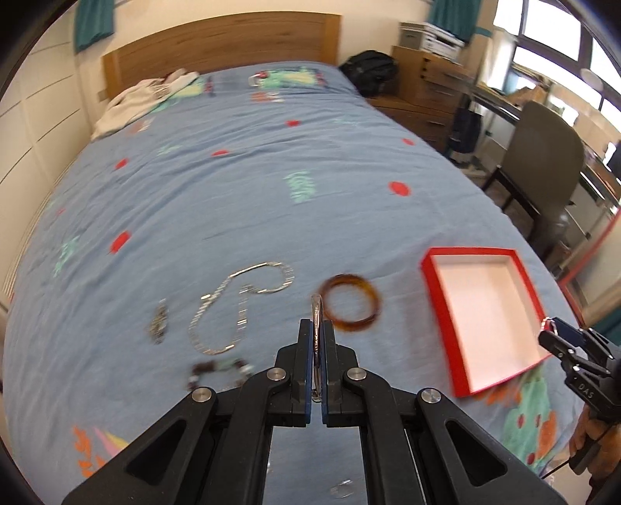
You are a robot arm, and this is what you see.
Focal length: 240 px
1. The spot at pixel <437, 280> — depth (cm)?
approx. 28.2 centimeters
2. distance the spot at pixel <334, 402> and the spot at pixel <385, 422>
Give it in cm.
approx. 2.0 centimeters
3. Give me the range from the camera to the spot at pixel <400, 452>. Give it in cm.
approx. 4.3 centimeters
